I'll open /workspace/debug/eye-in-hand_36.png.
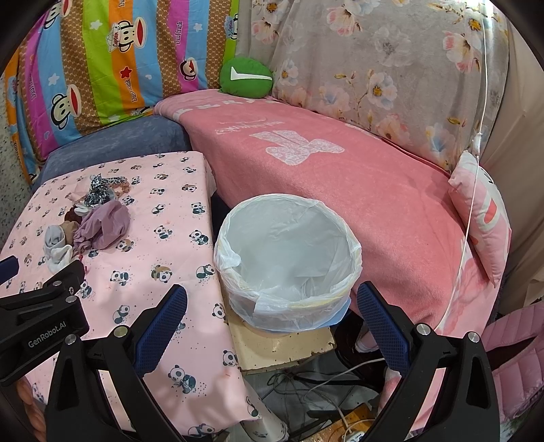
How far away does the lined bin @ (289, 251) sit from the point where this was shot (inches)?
20.0 inches

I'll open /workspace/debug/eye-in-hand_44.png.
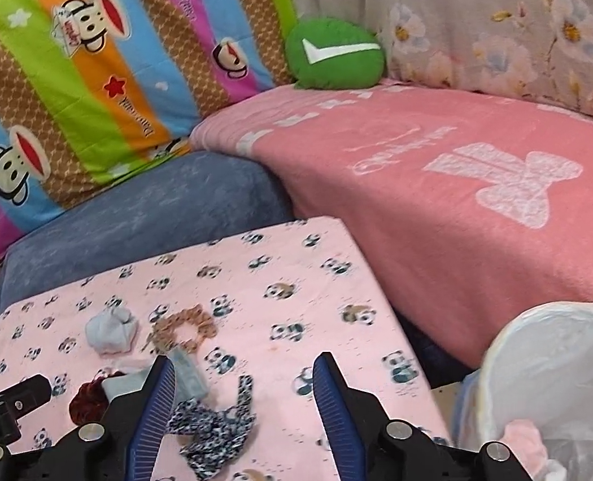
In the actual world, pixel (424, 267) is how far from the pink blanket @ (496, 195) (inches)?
5.7 inches

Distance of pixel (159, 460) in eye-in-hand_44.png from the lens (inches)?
9.3 inches

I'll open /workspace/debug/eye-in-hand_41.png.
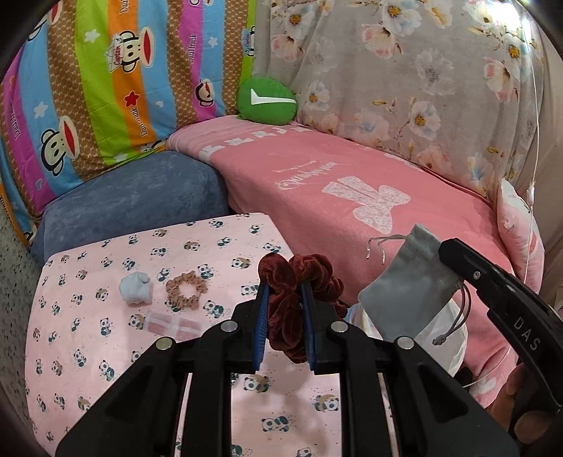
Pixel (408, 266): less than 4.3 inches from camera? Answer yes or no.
No

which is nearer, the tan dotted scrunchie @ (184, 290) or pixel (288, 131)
The tan dotted scrunchie @ (184, 290)

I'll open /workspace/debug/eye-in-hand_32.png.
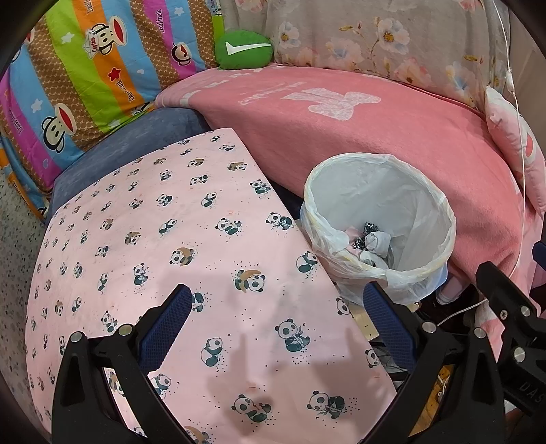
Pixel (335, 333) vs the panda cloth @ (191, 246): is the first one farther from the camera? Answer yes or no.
No

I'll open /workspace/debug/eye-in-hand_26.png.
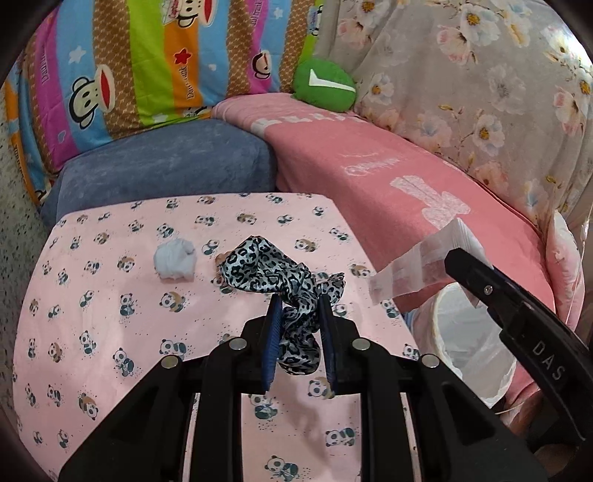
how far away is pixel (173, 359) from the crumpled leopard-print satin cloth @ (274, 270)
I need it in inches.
2.5 inches

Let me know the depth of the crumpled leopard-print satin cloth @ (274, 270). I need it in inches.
4.4 inches

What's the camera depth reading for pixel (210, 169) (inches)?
23.0 inches

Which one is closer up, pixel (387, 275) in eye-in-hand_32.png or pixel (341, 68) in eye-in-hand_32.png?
Pixel (387, 275) in eye-in-hand_32.png

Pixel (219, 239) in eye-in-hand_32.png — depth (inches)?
10.5 inches

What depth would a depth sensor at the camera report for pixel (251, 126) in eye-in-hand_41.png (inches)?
38.1 inches

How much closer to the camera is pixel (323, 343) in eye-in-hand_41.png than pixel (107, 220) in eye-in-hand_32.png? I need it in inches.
9.6 inches

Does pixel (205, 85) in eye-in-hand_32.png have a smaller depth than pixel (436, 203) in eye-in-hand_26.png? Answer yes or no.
No

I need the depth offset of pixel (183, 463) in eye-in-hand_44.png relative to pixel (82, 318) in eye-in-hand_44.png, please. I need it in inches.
-7.6 inches

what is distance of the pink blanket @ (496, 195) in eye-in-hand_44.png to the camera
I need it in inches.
16.0 inches

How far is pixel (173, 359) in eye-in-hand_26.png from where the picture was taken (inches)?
2.6 inches

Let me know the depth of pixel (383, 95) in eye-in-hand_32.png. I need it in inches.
20.6 inches

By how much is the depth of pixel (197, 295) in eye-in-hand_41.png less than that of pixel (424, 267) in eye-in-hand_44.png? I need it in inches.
5.6 inches

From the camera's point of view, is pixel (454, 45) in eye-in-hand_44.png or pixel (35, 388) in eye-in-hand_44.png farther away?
Pixel (454, 45) in eye-in-hand_44.png

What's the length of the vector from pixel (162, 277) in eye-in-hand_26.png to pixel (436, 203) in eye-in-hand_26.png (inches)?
23.9 inches

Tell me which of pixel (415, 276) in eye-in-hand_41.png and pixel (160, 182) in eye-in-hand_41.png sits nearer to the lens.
Pixel (415, 276) in eye-in-hand_41.png

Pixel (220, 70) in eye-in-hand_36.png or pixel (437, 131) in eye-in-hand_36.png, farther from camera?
Pixel (220, 70) in eye-in-hand_36.png

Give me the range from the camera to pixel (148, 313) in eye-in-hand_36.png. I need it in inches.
3.1 inches

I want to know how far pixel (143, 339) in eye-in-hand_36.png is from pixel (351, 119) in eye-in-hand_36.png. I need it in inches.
43.8 inches

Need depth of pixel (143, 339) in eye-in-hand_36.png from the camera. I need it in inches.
2.5 inches

